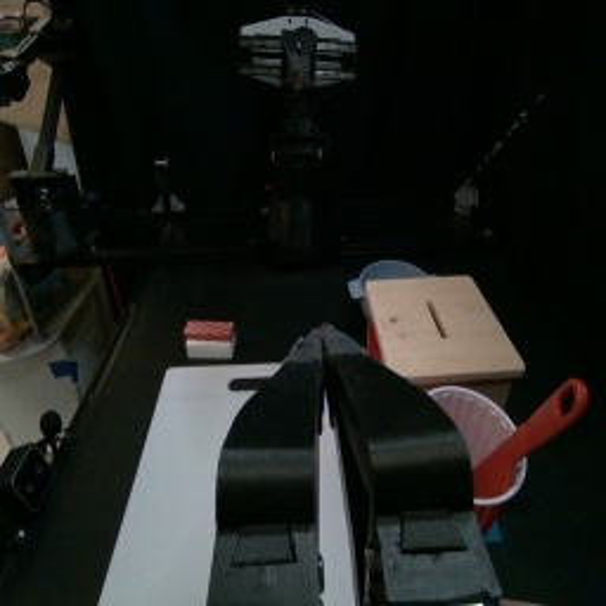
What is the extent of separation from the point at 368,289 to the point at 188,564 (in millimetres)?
317

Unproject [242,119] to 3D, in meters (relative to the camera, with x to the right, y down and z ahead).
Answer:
(-0.137, -0.300, 0.803)

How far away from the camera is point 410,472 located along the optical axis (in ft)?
0.23

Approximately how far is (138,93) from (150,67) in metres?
0.05

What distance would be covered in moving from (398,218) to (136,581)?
73.3cm

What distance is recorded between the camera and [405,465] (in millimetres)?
71

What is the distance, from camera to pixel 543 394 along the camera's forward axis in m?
0.52

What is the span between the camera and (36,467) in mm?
397

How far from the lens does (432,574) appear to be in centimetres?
6.4

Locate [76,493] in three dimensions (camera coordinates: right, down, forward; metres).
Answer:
(-0.259, 0.161, 0.416)

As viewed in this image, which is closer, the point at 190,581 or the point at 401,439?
the point at 401,439

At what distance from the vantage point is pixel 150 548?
1.230ft

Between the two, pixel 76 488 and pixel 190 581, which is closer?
pixel 190 581

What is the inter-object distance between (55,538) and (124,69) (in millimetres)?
661

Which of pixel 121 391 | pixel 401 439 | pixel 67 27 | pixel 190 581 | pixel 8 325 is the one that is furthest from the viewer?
pixel 8 325

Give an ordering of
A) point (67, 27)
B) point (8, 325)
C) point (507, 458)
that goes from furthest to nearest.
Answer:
point (8, 325) → point (67, 27) → point (507, 458)

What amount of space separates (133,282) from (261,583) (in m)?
0.82

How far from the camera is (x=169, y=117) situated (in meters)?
0.80

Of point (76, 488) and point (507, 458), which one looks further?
point (76, 488)

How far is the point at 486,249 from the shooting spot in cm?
79.9

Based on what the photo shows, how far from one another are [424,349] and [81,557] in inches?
15.54

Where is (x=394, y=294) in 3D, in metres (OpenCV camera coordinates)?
(0.117, -0.009, 0.490)

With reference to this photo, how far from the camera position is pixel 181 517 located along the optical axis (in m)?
0.40
